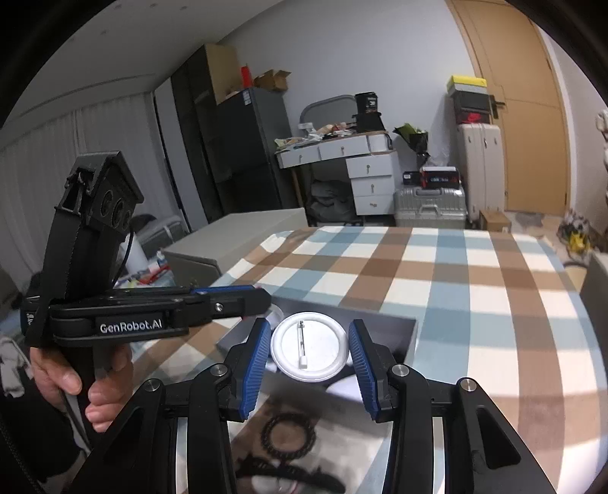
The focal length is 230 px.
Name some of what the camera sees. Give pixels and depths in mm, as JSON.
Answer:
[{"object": "white badge", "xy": [310, 348], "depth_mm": 119}]

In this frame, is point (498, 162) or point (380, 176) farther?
point (380, 176)

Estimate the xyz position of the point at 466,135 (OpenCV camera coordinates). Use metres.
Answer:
(0.976, -0.808, 1.068)

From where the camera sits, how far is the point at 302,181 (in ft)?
7.163

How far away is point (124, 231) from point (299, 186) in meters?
2.102

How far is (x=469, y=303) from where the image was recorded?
0.267m

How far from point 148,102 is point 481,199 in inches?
158.68

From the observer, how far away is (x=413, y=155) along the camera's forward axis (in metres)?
1.675

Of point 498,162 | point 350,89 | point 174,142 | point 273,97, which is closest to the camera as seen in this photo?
point 498,162

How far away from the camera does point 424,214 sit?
1293 millimetres

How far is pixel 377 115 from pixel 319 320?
69.52 inches

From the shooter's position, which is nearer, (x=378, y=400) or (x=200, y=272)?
(x=378, y=400)

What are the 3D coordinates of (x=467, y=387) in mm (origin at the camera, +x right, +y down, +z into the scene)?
(56, 44, 61)

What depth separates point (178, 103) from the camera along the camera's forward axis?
6.748ft

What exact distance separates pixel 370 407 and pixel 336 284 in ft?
1.066

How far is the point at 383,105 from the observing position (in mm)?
1608

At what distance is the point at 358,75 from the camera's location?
154.0 centimetres

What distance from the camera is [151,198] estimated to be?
8.720 ft
